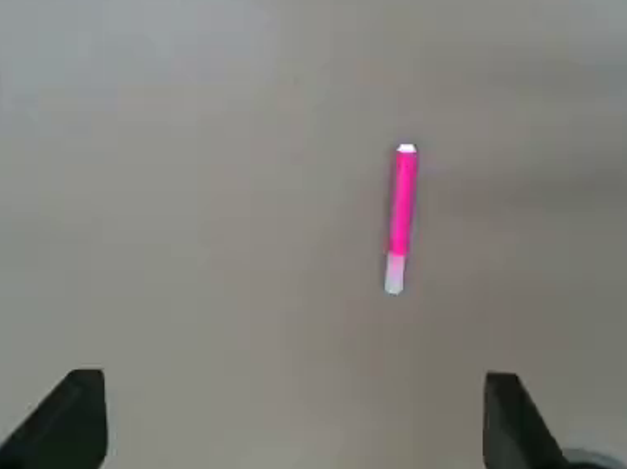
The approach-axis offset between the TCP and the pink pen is 39 cm.
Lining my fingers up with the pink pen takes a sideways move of 6 cm right.
